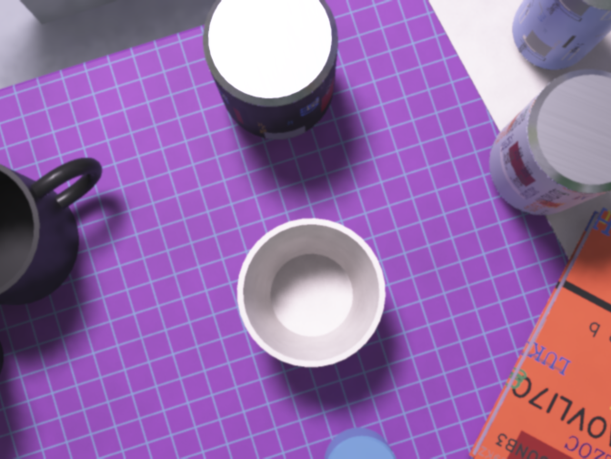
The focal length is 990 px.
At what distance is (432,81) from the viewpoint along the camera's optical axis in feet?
2.113

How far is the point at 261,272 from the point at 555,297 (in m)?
0.186

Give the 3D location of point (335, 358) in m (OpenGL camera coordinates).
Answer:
(0.017, -0.072, -0.554)

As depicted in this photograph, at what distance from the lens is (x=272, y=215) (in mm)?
637

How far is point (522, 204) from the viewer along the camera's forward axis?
0.609 m

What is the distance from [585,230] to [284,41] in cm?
23.7

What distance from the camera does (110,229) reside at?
63.7 centimetres

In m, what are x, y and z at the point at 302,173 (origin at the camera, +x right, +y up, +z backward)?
(-0.002, 0.036, -0.640)

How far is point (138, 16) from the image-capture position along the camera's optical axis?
1.483 metres

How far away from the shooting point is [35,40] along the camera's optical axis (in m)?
1.481

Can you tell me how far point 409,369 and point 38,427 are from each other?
23.8 cm

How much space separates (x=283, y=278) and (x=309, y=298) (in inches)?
0.83

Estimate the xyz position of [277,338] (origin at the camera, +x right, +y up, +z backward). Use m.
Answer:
(-0.016, -0.064, -0.586)

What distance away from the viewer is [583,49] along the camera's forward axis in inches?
23.28

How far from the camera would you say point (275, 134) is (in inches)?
24.36

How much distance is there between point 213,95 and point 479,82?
0.173 m

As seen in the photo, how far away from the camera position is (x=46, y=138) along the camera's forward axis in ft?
2.109

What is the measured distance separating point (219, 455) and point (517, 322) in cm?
20.7
